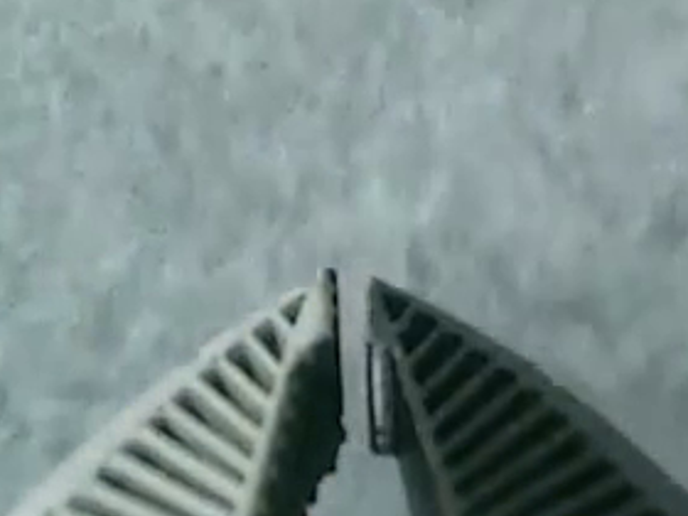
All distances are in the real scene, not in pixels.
Input: Please estimate how far the spot at (x=667, y=318) lies from the spot at (x=431, y=151).
Output: 1.7 inches
Input: Looking at this photo, what's the depth of the spot at (x=667, y=318)?
Output: 6.4 inches
Input: distance from camera to the spot at (x=453, y=153)?
Output: 6.8 inches
Input: Could you check if the spot at (x=637, y=133) is closer to the camera than 16 inches? (Y/N)
Output: Y
Input: So how far is the spot at (x=40, y=89) from the spot at (x=160, y=340)?
Output: 1.8 inches
